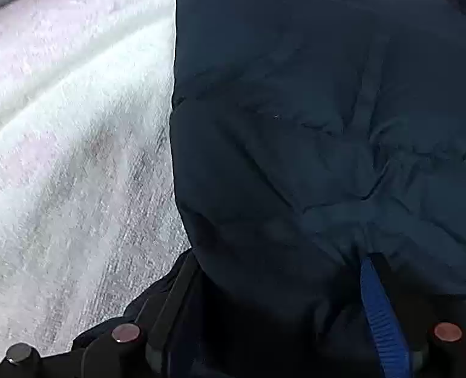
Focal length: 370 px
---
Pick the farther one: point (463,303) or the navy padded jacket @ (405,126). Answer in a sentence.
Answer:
For point (463,303) versus the navy padded jacket @ (405,126), the deeper object is the navy padded jacket @ (405,126).
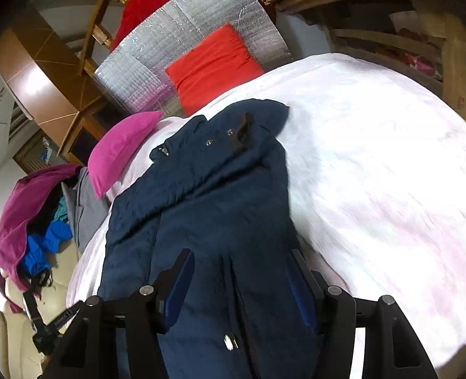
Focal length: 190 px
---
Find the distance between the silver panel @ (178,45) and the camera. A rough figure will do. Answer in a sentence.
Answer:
From where the picture was taken, the silver panel @ (178,45) is about 31 inches away.
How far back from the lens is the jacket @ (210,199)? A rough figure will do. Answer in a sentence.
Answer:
From the viewpoint of this photo, the jacket @ (210,199) is 10 inches away.
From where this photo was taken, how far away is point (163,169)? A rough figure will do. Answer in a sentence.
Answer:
Relative to the camera, point (163,169) sits at a depth of 14 inches.
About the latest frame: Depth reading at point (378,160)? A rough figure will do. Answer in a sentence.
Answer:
From where the picture was taken, point (378,160) is about 7 inches away.
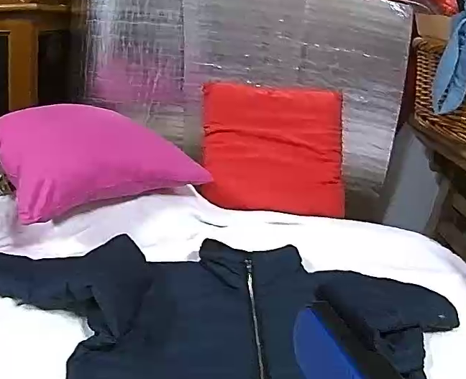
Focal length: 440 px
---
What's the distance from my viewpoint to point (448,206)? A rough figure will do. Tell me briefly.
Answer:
In camera coordinates, point (448,206) has a depth of 55 inches.
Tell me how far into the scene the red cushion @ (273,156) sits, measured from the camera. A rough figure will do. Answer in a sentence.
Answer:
The distance between the lens and the red cushion @ (273,156) is 47 inches.
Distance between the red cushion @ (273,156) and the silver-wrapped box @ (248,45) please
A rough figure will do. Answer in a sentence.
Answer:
The red cushion @ (273,156) and the silver-wrapped box @ (248,45) are 13 inches apart.
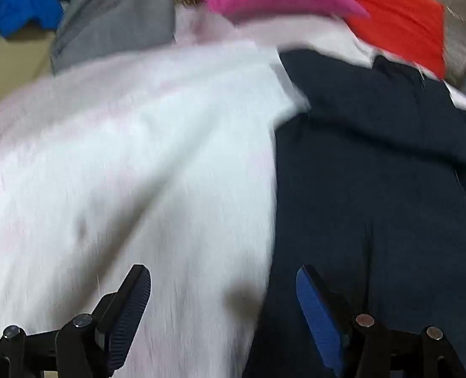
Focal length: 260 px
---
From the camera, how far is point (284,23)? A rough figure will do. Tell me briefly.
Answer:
Along the camera's viewing axis, point (284,23) is 19 inches out.
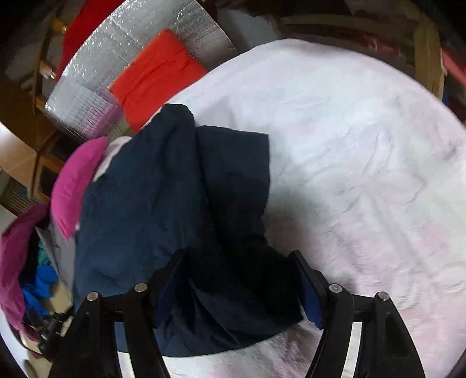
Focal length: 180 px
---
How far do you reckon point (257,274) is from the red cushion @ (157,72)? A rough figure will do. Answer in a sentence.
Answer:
The distance of point (257,274) from the red cushion @ (157,72) is about 31 inches.
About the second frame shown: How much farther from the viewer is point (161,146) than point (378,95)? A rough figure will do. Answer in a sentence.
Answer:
Measured from the camera, point (161,146) sits behind point (378,95) by 10 inches.
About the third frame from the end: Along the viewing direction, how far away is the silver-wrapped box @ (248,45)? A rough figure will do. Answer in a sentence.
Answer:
Looking through the camera, the silver-wrapped box @ (248,45) is about 49 inches away.
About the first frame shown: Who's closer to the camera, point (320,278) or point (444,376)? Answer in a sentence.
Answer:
From the camera's viewpoint, the closer of point (320,278) and point (444,376) is point (444,376).
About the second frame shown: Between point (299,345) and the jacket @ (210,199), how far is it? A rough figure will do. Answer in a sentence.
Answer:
The straight-line distance between the jacket @ (210,199) and point (299,345) is 8 inches.
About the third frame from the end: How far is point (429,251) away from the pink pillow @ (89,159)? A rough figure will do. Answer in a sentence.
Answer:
The estimated distance from the pink pillow @ (89,159) to point (429,251) is 32 inches.
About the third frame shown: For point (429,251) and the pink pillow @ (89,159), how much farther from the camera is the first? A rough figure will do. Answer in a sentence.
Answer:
The extra depth of point (429,251) over the pink pillow @ (89,159) is 9 inches.
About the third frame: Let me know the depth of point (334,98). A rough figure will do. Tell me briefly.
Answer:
Looking through the camera, point (334,98) is about 51 inches away.
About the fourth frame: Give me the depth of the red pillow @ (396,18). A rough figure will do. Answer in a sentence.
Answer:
The range from the camera to the red pillow @ (396,18) is 24 inches.
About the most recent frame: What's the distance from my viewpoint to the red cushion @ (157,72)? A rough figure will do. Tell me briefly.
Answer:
The red cushion @ (157,72) sits 21 inches from the camera.
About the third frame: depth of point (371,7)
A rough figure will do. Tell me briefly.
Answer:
The camera is separated from point (371,7) by 47 inches.
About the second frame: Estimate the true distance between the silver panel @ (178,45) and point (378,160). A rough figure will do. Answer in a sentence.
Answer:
The vector from the silver panel @ (178,45) to point (378,160) has a length of 41 inches.
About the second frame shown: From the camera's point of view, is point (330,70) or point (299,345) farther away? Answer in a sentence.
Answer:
Ranking point (299,345) and point (330,70) by depth, the farther comes out as point (330,70).
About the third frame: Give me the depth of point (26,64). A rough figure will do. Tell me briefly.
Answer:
Point (26,64) sits 41 inches from the camera.
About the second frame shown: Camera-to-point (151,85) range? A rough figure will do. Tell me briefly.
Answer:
Point (151,85) lies at roughly 37 inches from the camera.
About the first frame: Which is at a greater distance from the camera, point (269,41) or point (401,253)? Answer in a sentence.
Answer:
Between point (401,253) and point (269,41), the one that lies farther from the camera is point (269,41).
